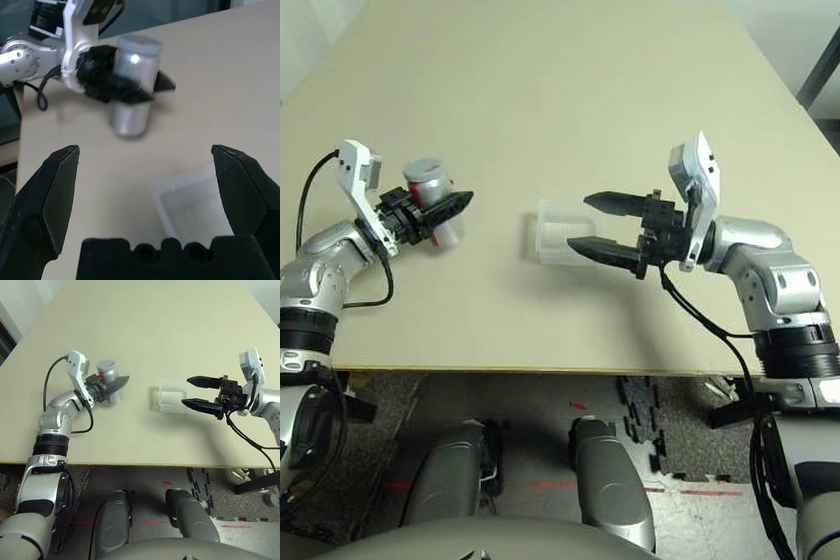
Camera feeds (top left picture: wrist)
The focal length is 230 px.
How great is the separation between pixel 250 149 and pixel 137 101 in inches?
6.45

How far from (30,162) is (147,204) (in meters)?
0.193

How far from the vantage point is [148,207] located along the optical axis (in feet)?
0.861

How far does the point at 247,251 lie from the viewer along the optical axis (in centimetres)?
5.9

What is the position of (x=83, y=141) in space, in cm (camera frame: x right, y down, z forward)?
(-9.1, 0.2, 36.7)

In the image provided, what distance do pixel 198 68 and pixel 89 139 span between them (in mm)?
303

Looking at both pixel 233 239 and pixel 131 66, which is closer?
pixel 233 239

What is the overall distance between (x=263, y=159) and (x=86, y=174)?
9.07 inches

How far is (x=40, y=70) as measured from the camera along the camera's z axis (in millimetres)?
318

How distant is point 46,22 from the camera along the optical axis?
0.995 ft

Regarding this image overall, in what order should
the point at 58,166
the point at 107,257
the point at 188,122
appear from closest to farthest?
1. the point at 107,257
2. the point at 58,166
3. the point at 188,122

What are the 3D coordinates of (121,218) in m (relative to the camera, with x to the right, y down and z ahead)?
(-0.021, 0.087, 0.254)

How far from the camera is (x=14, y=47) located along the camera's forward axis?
288 millimetres

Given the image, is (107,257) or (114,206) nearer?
(107,257)

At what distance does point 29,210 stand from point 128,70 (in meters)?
0.221

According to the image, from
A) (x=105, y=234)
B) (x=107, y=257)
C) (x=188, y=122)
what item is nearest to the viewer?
(x=107, y=257)

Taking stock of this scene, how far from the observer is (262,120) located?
356 millimetres

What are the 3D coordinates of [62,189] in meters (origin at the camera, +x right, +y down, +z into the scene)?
(-0.033, 0.021, 0.096)

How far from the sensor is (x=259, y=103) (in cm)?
39.0

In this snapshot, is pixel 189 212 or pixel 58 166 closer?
pixel 58 166

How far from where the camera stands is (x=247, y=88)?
1.411ft

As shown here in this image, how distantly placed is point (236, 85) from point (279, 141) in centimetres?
16.2

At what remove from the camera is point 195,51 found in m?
0.600
